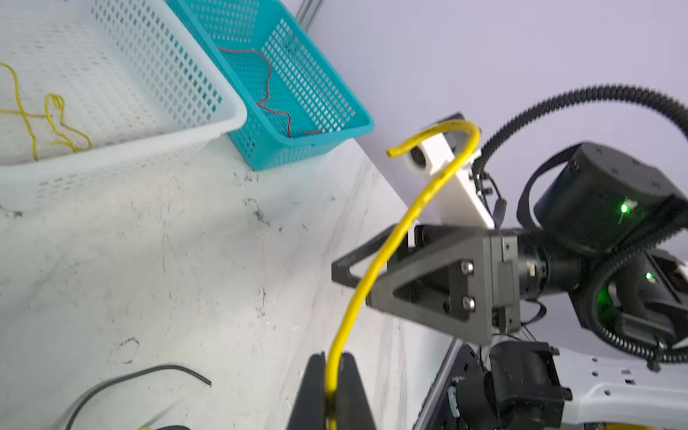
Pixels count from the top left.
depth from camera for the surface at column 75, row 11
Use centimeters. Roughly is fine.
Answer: 42 cm or so.
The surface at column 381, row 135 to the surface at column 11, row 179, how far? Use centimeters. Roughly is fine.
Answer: Approximately 67 cm.
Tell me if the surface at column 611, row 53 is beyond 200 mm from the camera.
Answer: Yes.
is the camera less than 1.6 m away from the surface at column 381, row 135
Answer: Yes.
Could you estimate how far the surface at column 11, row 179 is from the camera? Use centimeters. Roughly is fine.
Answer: Roughly 20 cm from the viewpoint.
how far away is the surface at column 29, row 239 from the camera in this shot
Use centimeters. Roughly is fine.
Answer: Estimated at 28 cm.
